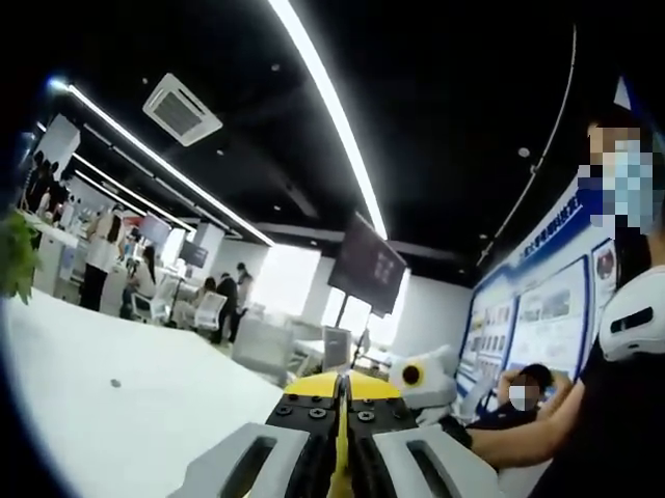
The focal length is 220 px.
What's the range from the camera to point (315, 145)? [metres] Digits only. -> 2.1
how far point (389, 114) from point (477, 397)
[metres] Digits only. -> 2.7
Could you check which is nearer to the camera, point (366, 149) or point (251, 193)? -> point (366, 149)
